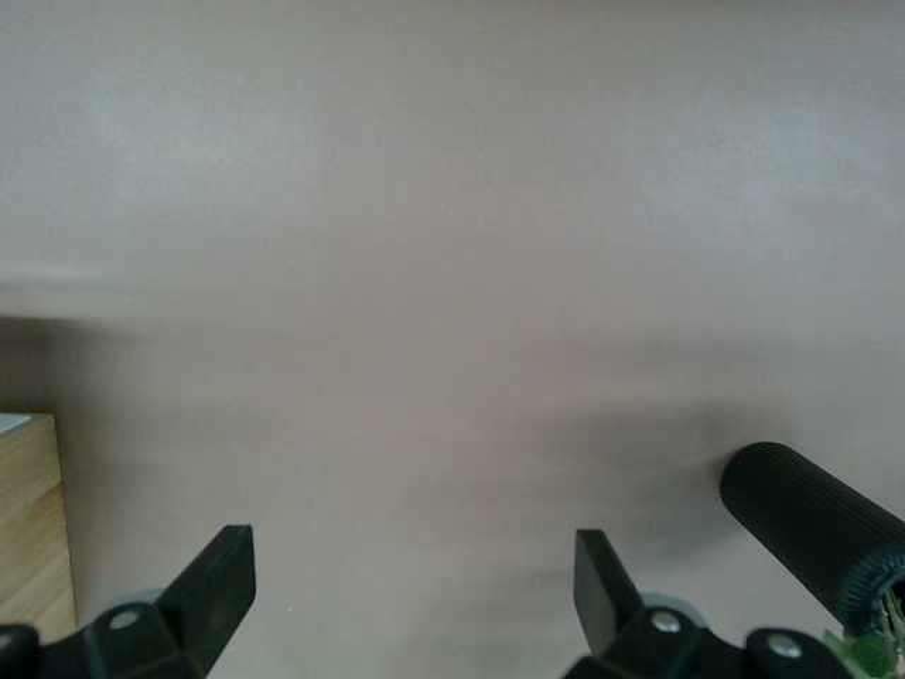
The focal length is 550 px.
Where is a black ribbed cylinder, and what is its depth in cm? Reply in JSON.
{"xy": [837, 541], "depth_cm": 42.9}
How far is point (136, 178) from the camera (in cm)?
50.6
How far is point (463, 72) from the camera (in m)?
0.495
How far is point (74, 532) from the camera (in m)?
0.583
